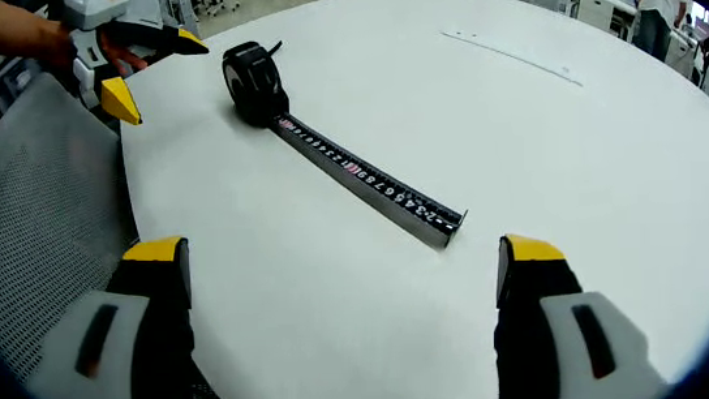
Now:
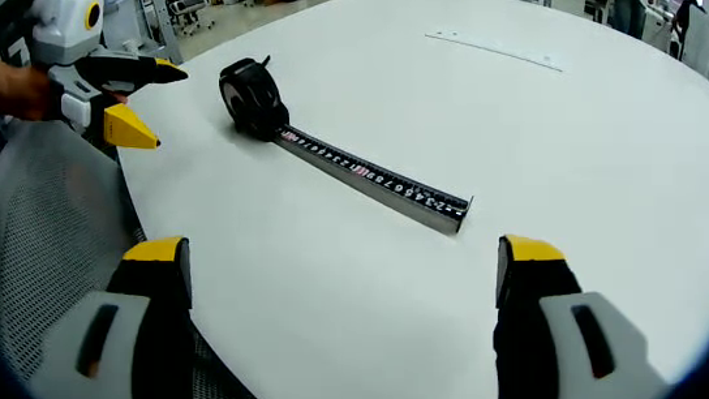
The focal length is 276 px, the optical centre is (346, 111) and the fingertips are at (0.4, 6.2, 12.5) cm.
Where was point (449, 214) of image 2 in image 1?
[439, 227]
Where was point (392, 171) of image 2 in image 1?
[385, 172]
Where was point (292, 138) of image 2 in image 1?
[289, 127]
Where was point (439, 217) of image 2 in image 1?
[429, 228]
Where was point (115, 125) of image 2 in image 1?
[107, 99]
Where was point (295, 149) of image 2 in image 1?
[290, 138]
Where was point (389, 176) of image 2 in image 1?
[381, 177]
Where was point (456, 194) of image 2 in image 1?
[449, 206]
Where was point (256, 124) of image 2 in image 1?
[253, 109]
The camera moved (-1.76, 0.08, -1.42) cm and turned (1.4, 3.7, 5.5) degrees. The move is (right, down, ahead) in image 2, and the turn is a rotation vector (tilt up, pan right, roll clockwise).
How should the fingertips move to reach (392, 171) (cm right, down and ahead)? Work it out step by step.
Match in image 1: (385, 172)
Lens distortion: small
Without the rotation = (385, 172) rotated by (-1.4, -3.7, -5.5) degrees = (373, 175)
Parallax in x = 373 - 392 = -19 px
Pixels from centre = 373 - 346 = 27 px
Depth = (focal length * move right - pixels from centre * move ahead) / parallax = (276 * (-1.76) - 27 * (-1.42)) / (-19) = (-485.76 - (-38.34)) / (-19) = -447.42 / (-19) = 23.5 cm
Right of the camera: about 4.1 cm
Down from the camera: about 5.2 cm
From the fingertips = (right, down, depth) - fingertips = (4.1, 5.2, 23.5) - (0.4, 6.2, 12.5) = (3.7, -1.0, 11.0) cm
Between the fingers? no
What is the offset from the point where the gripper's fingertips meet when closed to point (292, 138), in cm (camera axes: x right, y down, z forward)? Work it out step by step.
Match in image 1: (289, 127)
Lens distortion: small
Without the rotation = (289, 127) rotated by (-1.4, -3.7, -5.5) degrees = (272, 140)
Parallax in x = 272 - 292 = -20 px
Pixels from centre = 272 - 346 = -74 px
Depth = (focal length * move right - pixels from centre * move ahead) / parallax = (276 * (-1.76) - (-74) * (-1.42)) / (-20) = (-485.76 - 105.08) / (-20) = -590.84 / (-20) = 29.5 cm
Right of the camera = (x - centre x) * depth / focal length = (292 - 346) * 29.5 / 276 = -5.8 cm
Down from the camera = (y - centre y) * depth / focal length = (138 - 111) * 29.5 / 276 = 2.9 cm
From the fingertips = (right, down, depth) - fingertips = (-5.8, 2.9, 29.5) - (0.4, 6.2, 12.5) = (-6.2, -3.3, 17.0) cm
Between the fingers? no
